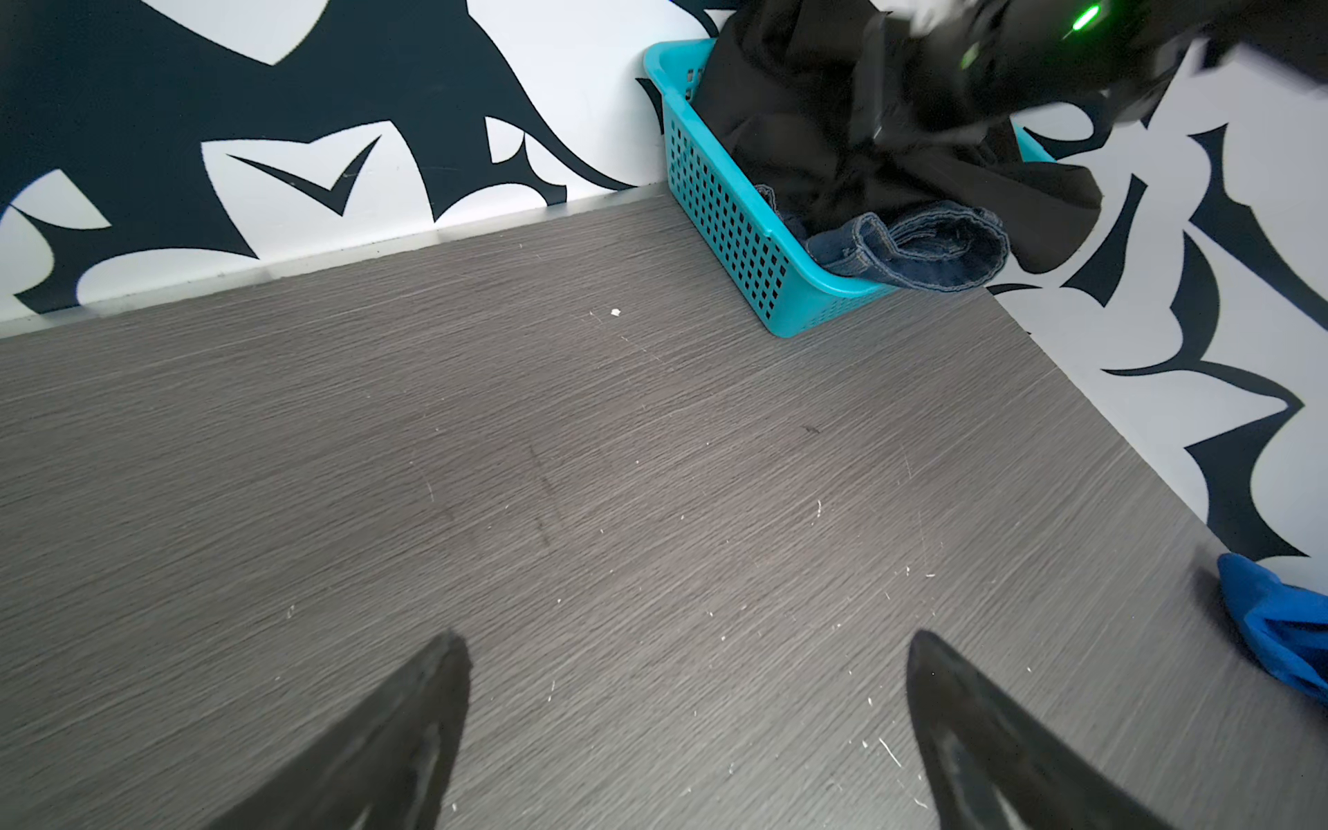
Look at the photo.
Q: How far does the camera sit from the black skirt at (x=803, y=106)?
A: 37.3 cm
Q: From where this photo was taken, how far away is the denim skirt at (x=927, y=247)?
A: 30.2 cm
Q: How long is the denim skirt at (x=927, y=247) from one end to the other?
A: 12.9 cm
